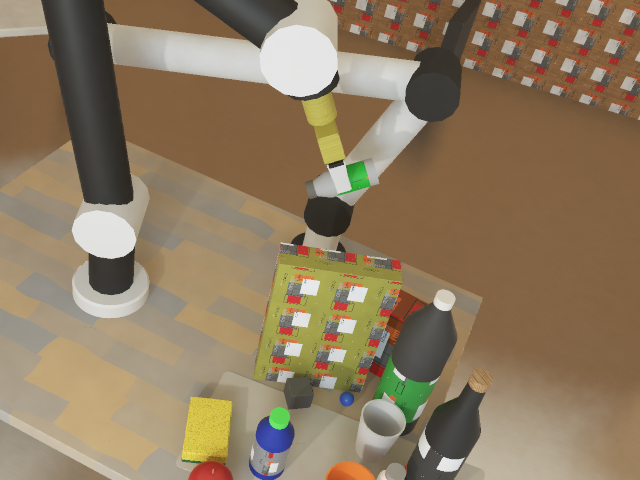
What's the camera's distance to the cube at column 298, row 392?
Answer:
126 cm
Is the distance from the camera to the spot at column 360, row 219 smaller than the distance from the camera to the sponge at column 207, row 430? Return a boolean.
Answer:
false
Out of the spot at column 391, row 22 and the spot at column 414, row 87, which one is the farther away?
Answer:
the spot at column 391, row 22
